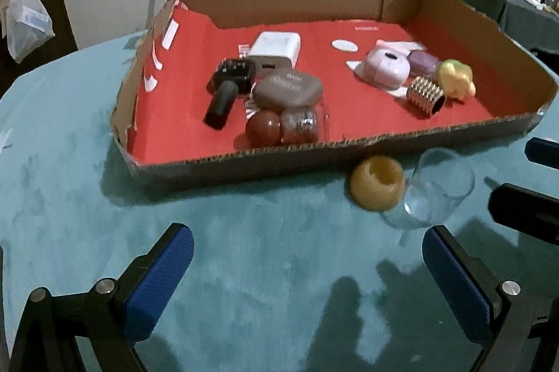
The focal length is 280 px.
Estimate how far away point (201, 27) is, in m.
0.293
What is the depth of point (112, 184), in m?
0.167
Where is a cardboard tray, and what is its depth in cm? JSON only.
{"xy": [264, 162], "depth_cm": 15.4}
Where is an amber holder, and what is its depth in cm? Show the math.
Pixel: (377, 182)
Edges: (347, 183), (405, 183)
Apparent span = 405 - 347 = 58 px
Physical span: about 3.6 cm
Depth = focal length * physical span / apparent span = 280 * 3.6 / 58 = 17.4 cm
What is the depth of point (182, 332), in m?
0.109
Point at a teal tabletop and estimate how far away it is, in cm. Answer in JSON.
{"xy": [83, 203], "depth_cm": 15.2}
